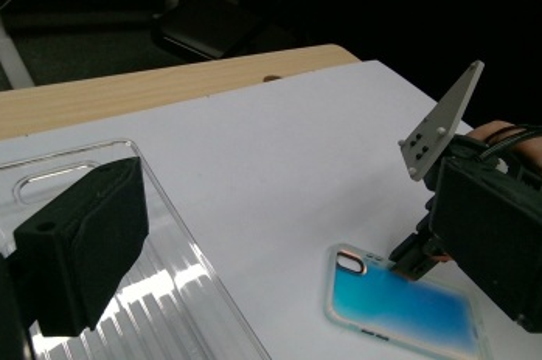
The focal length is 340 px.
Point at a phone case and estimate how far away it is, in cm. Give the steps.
Pixel: (415, 314)
Edges: (330, 279), (481, 336)
Span in the image = √((481 − 330)² + (336 − 279)²) = 161 px
Real span ≈ 14.6 cm
Depth = focal length × real span ÷ span in the image = 340 × 14.6 ÷ 161 = 30.8 cm
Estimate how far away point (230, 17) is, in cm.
107.9
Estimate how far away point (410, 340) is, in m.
0.275
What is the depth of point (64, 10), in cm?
162.5
